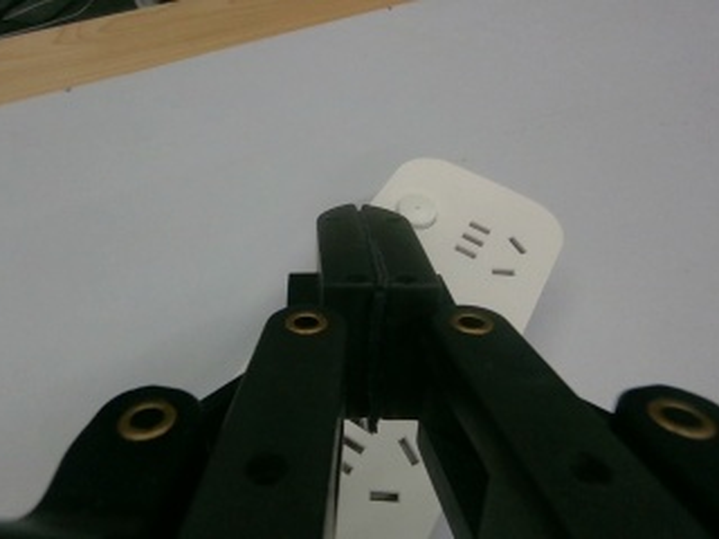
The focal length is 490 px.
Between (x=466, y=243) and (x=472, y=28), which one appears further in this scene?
(x=472, y=28)

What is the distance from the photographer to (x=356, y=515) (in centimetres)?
12.3

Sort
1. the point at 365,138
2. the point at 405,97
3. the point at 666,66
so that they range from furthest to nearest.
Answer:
the point at 666,66, the point at 405,97, the point at 365,138

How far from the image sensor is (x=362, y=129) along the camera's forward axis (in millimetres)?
256

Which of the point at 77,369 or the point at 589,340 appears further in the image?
the point at 589,340

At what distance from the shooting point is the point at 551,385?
0.067 metres

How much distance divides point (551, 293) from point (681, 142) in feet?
0.441

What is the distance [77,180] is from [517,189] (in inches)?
8.29

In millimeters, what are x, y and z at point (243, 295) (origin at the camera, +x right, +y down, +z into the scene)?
(-47, 10, 195)

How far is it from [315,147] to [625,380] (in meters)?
0.169

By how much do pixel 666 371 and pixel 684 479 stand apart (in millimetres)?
159

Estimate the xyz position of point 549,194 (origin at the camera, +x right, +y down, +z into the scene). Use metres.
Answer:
(0.090, -0.036, 0.240)

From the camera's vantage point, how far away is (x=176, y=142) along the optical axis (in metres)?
0.240

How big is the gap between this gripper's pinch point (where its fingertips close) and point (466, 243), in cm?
7.3

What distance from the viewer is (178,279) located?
0.196 meters

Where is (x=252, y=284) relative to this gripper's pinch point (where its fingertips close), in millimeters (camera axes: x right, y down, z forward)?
(-46, 4, 86)

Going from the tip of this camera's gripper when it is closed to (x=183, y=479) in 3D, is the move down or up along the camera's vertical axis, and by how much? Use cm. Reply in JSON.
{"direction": "down", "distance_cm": 2.2}

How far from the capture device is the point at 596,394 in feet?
0.605

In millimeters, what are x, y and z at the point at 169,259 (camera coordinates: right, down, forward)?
(-81, -4, 201)

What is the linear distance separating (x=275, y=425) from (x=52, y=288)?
176 mm

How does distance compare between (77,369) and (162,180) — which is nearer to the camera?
(77,369)

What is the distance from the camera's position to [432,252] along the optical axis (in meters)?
0.172

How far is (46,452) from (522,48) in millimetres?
324

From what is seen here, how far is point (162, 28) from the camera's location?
0.324 m

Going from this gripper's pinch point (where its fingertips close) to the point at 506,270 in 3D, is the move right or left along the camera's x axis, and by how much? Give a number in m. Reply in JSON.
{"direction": "right", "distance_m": 0.048}

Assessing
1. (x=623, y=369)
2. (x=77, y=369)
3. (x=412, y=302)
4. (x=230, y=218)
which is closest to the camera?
(x=412, y=302)

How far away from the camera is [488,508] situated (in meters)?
0.062
